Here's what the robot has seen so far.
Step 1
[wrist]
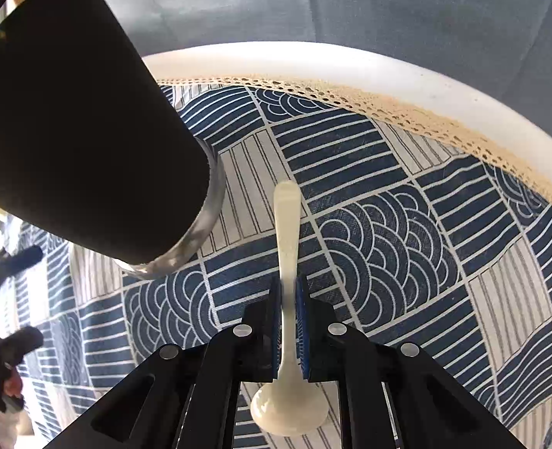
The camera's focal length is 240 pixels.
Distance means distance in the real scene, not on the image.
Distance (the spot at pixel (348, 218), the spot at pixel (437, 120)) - 120 mm
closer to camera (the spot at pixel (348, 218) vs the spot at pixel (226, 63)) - the spot at pixel (348, 218)
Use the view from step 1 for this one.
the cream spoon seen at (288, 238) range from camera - 135 mm
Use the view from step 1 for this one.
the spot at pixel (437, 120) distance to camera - 147 mm
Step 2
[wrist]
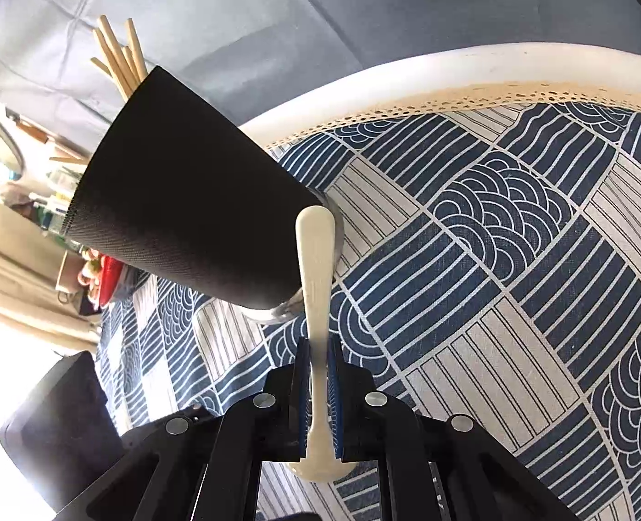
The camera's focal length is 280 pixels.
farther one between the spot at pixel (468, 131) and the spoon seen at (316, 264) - the spot at pixel (468, 131)
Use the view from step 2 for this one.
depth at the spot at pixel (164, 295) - 328 mm
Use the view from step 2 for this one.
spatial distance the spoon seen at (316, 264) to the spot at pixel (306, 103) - 259 mm
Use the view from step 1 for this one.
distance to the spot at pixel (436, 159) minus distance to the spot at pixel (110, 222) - 44 mm
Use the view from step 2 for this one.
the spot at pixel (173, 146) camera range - 104 mm
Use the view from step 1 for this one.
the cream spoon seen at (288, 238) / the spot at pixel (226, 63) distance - 212 mm
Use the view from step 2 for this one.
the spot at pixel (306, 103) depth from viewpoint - 299 mm
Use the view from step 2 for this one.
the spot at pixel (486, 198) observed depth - 150 mm
